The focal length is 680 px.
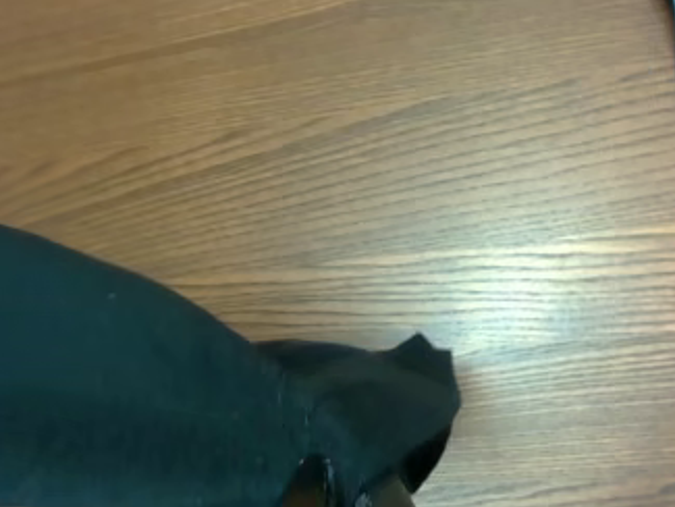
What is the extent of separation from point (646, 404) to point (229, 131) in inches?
14.75

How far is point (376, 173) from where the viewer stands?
52.0 centimetres

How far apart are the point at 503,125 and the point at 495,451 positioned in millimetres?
234

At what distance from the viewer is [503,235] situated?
0.484 m

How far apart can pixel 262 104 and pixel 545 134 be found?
22.8cm

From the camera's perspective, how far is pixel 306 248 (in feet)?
1.713

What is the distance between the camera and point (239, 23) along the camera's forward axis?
0.583 m

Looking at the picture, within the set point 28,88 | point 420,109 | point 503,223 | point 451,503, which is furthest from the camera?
point 28,88

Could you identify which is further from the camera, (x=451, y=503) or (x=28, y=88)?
(x=28, y=88)

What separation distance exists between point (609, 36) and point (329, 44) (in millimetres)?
218

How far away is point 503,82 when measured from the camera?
50.9 cm

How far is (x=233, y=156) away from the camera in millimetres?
556

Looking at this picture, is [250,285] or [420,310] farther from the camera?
[250,285]

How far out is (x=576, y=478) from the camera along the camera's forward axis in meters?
0.437

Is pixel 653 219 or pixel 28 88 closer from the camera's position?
pixel 653 219

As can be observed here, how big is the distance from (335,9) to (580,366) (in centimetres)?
34.4

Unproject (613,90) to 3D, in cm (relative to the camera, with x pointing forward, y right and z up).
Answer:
(48.5, 20.1, 11.9)

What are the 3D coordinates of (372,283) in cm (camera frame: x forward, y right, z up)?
(50.2, 2.6, -2.2)

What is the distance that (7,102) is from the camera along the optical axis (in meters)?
0.633

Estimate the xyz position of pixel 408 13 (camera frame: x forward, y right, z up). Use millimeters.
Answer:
(543, 57, 194)

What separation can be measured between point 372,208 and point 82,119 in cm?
28.6

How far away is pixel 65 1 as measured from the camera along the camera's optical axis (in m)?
0.642

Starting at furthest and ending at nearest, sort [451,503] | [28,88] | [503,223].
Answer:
1. [28,88]
2. [503,223]
3. [451,503]
